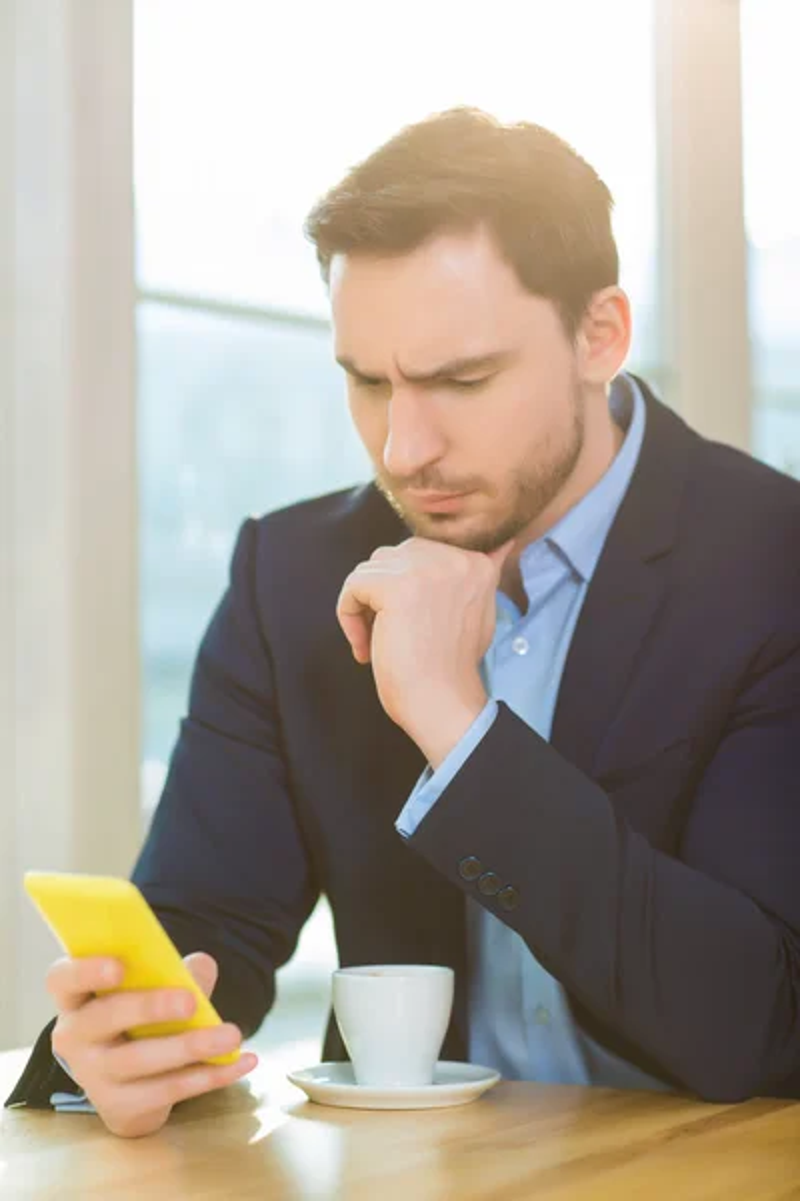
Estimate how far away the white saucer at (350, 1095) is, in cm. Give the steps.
Edges: (290, 1083), (500, 1080)
True size ≈ 11.3 cm
Apparent size = √((500 − 290)² + (1083 − 1080)²) = 210 px
Focal length ≈ 2830 px
Depth = focal length × true size ÷ apparent size = 2830 × 11.3 ÷ 210 = 152.3 cm
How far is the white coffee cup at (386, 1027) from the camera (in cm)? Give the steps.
Edges: (393, 965), (393, 1090)
True size ≈ 6.8 cm
Apparent size = 1090 − 965 = 125 px
Depth = focal length × true size ÷ apparent size = 2830 × 6.8 ÷ 125 = 154.0 cm
